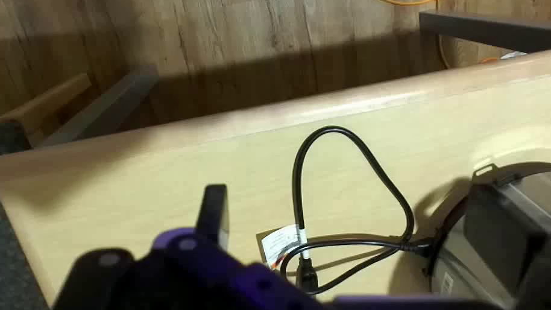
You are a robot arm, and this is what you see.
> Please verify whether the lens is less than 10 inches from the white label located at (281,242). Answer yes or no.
No.
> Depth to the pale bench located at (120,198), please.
Roughly 21.5 inches.
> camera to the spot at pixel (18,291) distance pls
Approximately 37.2 inches.
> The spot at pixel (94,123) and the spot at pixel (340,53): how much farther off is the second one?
19.0 inches, approximately.
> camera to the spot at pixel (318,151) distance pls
Estimated at 21.2 inches.
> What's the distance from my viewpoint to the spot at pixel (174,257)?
Roughly 4.3 inches.
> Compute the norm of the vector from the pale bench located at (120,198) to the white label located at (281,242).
roughly 8.3 inches
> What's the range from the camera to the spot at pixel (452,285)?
20.2 inches, roughly.
